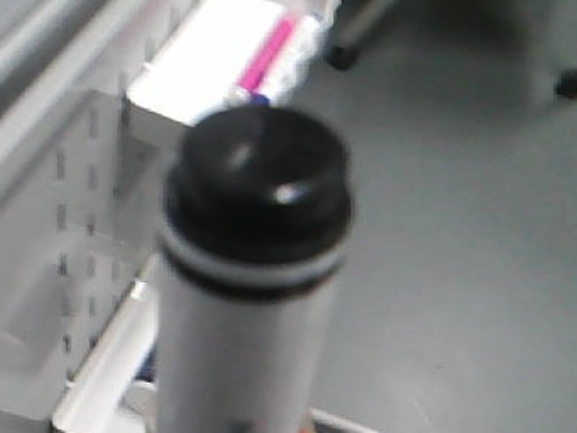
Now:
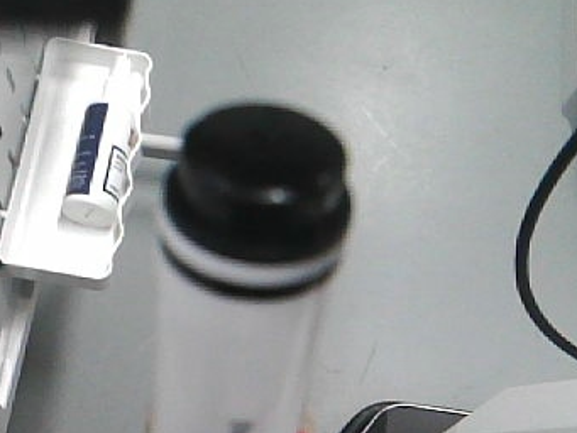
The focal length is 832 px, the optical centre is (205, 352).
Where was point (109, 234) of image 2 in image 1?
hidden
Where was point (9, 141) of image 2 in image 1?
[95, 322]
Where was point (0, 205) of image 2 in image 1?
[69, 376]
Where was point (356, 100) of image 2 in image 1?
[405, 388]
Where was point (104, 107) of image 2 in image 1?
hidden
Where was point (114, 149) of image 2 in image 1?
hidden
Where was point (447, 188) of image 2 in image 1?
out of view
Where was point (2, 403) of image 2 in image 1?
out of view
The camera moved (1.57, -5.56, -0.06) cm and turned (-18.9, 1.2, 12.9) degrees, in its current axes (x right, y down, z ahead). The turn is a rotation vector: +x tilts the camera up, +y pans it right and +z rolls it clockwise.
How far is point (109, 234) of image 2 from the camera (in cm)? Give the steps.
Same point in image 1: hidden, so can't triangulate
Depth by eye ≈ 62.6 cm
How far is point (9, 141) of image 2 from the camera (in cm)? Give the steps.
Same point in image 1: (95, 322)
Lens distortion: small
With the camera's turn undone = (95, 322) rotated by (18.9, -1.2, -12.9) degrees = (33, 65)
Parallax in y = 65 - 141 = -76 px
Pixels from centre = 65 - 352 = -287 px
Depth = (focal length × move down - pixels from centre × move ahead) / parallax = (832 × (-5.56) - (-287) × (-0.06)) / (-76) = (-4625.92 - 17.22) / (-76) = -4643.14 / (-76) = 61.1 cm
